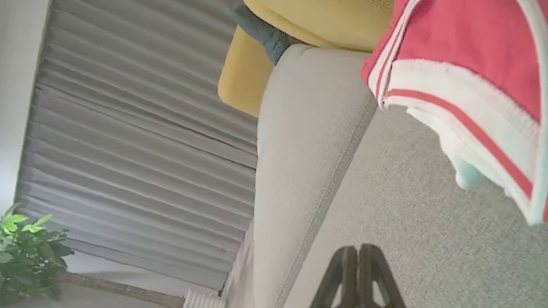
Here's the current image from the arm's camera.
Operator: please estimate depth for the potted plant at pixel (16, 258)
Robot: The camera is 3.21 metres from the potted plant at pixel (16, 258).
Operator: Checking: how far is the spot at (449, 136) from my camera right now?
Robot: 0.16 metres.
Operator: Is the spot at (17, 226) out past 6 metres from the camera? Reply YES or NO.
Robot: NO
Operator: Please report the distance between the lens and the spot at (281, 117).
Robot: 1.28 metres or so.
Operator: What is the distance between the camera and the spot at (73, 144)?
Robot: 3.88 metres from the camera.
Operator: What distance is the spot at (278, 55) from the camera at?
Robot: Close to 2.39 metres.
